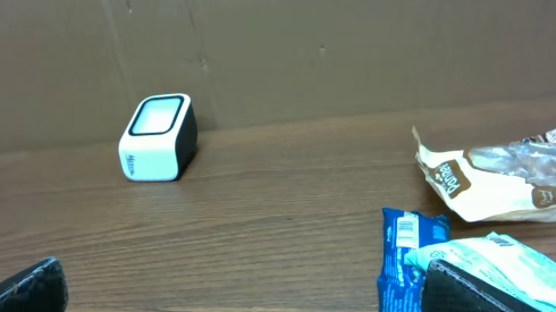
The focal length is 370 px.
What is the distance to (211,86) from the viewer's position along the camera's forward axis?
621mm

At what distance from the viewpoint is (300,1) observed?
21.74 inches

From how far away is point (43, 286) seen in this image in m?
0.081

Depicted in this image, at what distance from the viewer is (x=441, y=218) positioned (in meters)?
0.353

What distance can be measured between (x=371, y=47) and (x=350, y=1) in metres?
0.077

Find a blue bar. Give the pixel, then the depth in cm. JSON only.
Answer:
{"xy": [406, 279], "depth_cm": 28.5}

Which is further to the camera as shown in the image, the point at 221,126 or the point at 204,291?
the point at 221,126

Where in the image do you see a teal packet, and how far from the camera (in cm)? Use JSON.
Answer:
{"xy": [517, 268], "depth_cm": 26.4}

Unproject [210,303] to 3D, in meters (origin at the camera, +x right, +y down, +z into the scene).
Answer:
(-0.059, 0.127, 0.317)

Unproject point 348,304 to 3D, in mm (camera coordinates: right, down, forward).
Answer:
(56, 118, 303)

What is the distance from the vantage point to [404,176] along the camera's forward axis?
44.9cm

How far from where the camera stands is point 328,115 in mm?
633

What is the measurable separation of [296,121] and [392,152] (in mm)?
183

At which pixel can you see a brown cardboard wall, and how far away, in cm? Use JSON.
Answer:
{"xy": [245, 32], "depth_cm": 57.7}

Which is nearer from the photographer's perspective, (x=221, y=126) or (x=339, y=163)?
(x=339, y=163)

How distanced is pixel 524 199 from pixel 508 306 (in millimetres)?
327

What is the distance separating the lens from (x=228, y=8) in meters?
0.561

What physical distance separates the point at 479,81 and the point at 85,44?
0.645 m

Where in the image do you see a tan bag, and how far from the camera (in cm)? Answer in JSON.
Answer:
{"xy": [517, 174], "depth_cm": 37.4}

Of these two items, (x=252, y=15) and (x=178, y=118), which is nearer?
(x=178, y=118)

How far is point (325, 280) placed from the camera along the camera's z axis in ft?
1.070
